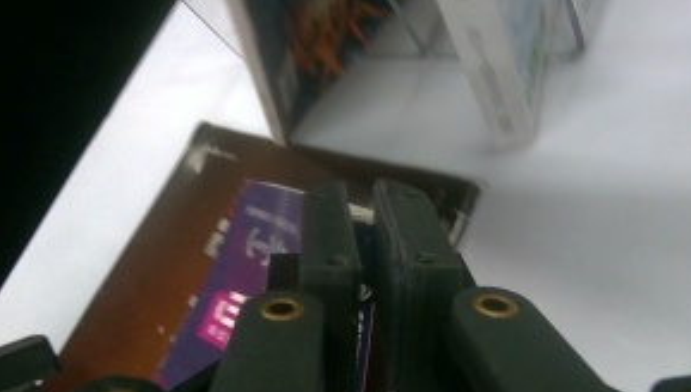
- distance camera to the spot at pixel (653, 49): 8.4in
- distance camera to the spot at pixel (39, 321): 14.2in
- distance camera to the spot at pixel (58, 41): 42.5in
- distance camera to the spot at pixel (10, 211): 41.0in
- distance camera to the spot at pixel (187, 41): 17.5in
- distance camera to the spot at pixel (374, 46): 12.0in
